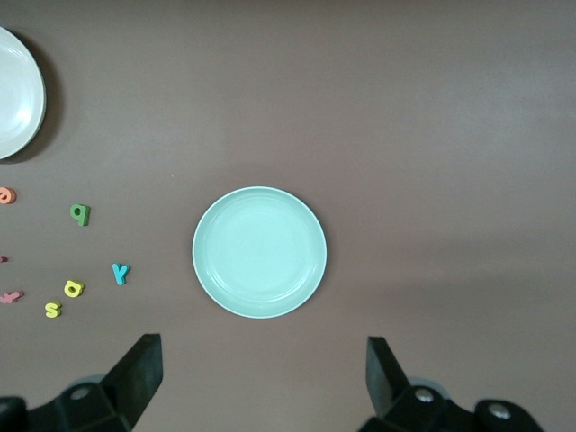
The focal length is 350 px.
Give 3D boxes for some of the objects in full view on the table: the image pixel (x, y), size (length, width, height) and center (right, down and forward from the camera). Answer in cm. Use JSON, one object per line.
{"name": "turquoise plate", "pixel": [258, 252], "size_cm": [19.5, 19.5, 2.0], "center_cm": [-4.3, 5.6, 53.0]}

